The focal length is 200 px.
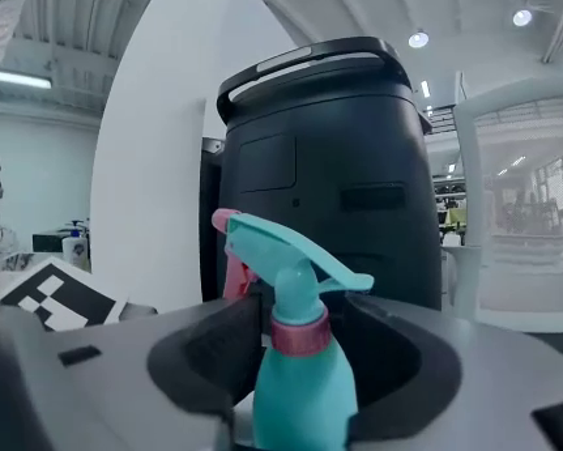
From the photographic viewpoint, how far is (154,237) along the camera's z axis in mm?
398

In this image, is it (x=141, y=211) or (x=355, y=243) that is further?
(x=141, y=211)

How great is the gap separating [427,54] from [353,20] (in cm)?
212.0

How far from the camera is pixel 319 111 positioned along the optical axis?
1.167 feet

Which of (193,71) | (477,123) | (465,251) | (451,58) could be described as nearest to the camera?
(477,123)

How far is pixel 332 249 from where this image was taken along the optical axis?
0.352 m

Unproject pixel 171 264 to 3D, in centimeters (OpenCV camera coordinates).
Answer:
(-24.9, 9.2, 42.7)

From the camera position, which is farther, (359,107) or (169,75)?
(169,75)

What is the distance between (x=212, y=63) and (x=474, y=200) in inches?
30.44

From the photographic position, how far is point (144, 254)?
1.252ft

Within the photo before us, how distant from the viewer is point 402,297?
0.310m

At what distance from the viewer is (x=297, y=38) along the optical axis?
344.8 cm

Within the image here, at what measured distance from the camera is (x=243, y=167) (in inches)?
17.76

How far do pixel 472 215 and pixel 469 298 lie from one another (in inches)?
7.34

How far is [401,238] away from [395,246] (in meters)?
0.018

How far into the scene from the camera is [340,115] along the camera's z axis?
338 millimetres

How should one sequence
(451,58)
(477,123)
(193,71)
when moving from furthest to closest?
(451,58) → (193,71) → (477,123)

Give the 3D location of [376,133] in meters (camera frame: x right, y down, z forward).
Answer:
(0.177, -0.169, 0.316)

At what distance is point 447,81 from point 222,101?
663.8cm

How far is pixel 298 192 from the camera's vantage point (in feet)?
1.244

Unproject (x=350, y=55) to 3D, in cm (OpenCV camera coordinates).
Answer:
(14.6, -37.2, 32.3)

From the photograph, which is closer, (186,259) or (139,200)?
(139,200)

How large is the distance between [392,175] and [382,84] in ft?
0.653
